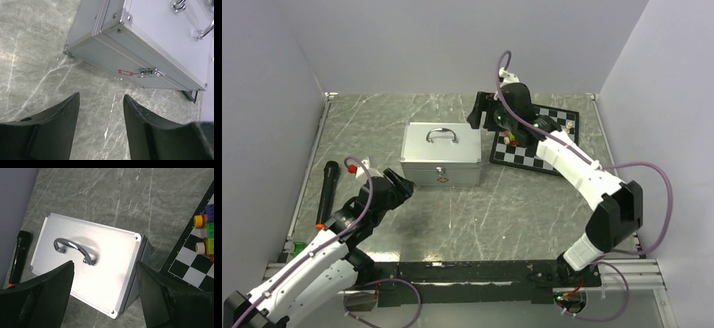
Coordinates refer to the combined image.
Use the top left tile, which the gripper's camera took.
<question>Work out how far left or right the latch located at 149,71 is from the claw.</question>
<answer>3.0 inches to the right</answer>
